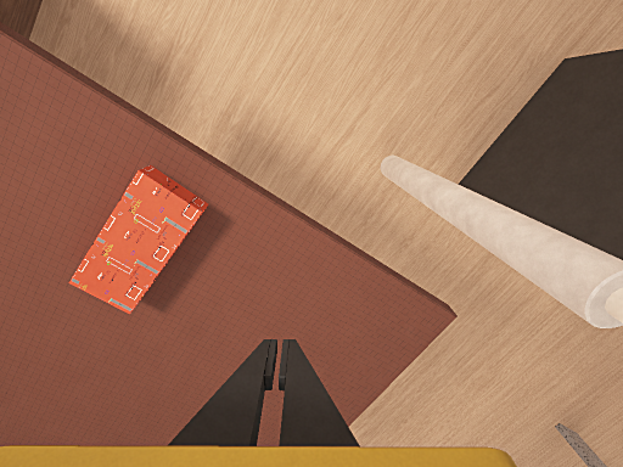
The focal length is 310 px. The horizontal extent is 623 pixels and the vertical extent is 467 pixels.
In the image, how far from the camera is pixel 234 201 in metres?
0.33

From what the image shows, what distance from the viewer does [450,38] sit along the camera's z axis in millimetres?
1115

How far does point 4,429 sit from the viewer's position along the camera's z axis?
16.90 inches

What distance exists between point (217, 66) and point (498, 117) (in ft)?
3.53

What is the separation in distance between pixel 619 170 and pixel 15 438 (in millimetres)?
1297

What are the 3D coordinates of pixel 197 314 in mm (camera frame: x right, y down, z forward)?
(-138, 98, 383)

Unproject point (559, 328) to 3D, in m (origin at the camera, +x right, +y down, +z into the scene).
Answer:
(1.315, 0.507, 1.670)

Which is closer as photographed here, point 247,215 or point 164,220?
point 164,220

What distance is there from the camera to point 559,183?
0.91 meters

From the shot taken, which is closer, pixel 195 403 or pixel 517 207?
pixel 195 403

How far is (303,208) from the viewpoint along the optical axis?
4.307ft

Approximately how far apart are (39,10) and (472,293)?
2.01 m

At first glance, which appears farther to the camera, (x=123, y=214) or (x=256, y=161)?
(x=256, y=161)

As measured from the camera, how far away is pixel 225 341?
40.1 cm

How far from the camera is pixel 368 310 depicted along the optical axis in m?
0.40

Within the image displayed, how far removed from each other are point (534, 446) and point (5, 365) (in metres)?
2.75

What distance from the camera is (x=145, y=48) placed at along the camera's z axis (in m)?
1.06

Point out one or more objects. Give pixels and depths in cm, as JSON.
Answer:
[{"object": "box", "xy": [138, 238], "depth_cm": 31.0}]
